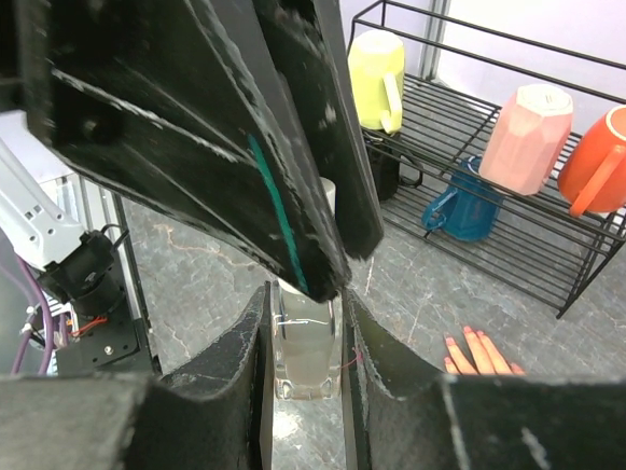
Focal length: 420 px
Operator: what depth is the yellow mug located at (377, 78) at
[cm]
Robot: 54.4 cm
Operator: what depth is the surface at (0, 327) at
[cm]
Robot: 59.4 cm
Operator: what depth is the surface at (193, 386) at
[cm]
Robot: 6.9 cm
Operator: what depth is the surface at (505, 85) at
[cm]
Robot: 79.1 cm
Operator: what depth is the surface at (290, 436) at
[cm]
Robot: 48.5 cm
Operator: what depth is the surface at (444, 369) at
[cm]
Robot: 52.5 cm
